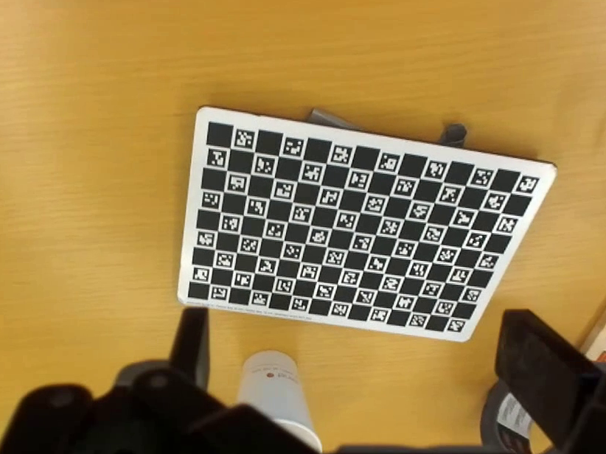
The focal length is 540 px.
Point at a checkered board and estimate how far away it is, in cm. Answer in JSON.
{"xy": [357, 226], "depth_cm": 48.1}
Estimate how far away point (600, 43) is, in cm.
41.2
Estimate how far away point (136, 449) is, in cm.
11.3
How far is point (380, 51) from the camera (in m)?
0.42
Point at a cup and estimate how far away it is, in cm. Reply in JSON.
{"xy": [269, 388], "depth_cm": 50.7}
